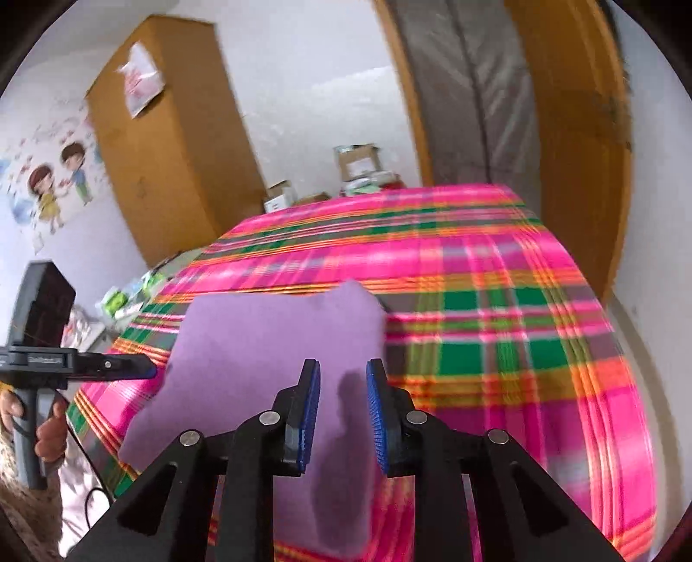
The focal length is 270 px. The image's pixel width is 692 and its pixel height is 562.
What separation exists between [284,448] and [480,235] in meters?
0.249

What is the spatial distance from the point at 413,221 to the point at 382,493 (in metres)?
0.272

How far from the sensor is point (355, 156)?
1173mm

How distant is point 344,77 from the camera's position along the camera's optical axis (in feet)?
3.447

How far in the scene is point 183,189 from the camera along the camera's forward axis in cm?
110.3

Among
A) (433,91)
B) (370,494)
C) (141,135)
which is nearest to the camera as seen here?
(370,494)

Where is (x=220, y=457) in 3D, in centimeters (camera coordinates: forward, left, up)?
(6.2, 3.6, -4.7)

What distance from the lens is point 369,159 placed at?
113.2 cm

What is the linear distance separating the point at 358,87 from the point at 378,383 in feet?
4.920

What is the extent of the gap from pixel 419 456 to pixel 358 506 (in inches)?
2.76

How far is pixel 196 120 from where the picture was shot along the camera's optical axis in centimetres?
95.3

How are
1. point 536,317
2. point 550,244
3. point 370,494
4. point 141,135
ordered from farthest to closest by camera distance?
1. point 141,135
2. point 550,244
3. point 536,317
4. point 370,494

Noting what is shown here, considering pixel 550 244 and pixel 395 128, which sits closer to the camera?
pixel 550 244

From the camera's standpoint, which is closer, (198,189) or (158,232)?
(198,189)

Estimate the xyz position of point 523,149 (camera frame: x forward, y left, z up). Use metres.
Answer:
(1.197, -1.111, 0.918)

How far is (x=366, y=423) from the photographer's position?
0.430 feet

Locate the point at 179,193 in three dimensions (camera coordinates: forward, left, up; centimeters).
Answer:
(112.4, 86.0, 53.6)

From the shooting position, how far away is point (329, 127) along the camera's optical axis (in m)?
1.285

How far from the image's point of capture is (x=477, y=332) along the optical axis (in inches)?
6.41

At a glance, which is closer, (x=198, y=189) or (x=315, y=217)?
(x=315, y=217)

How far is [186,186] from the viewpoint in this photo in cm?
108.5

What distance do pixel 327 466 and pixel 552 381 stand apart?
136 mm

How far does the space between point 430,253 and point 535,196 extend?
5.786ft
